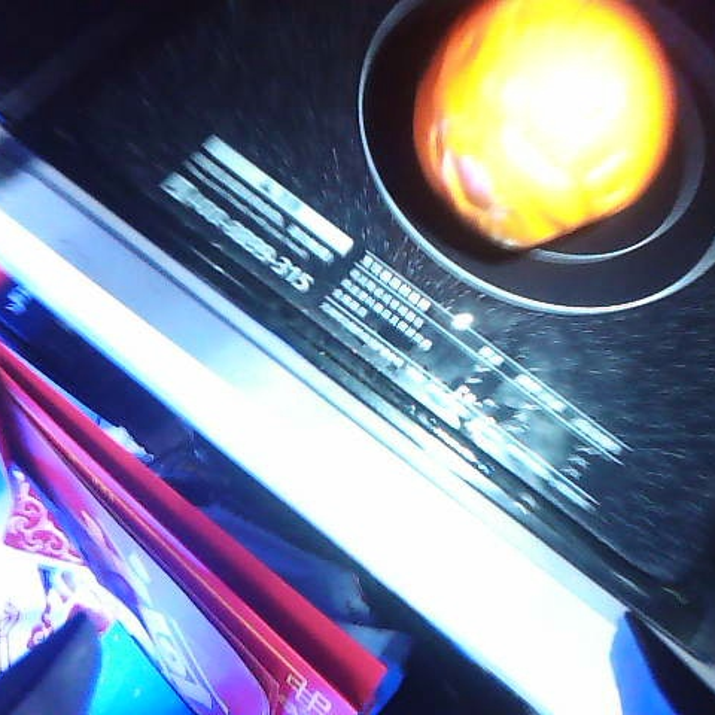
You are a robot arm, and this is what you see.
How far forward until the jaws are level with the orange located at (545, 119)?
130 mm
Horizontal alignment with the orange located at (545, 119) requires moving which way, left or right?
right
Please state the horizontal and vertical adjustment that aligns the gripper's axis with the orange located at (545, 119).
41 mm right and 40 mm up
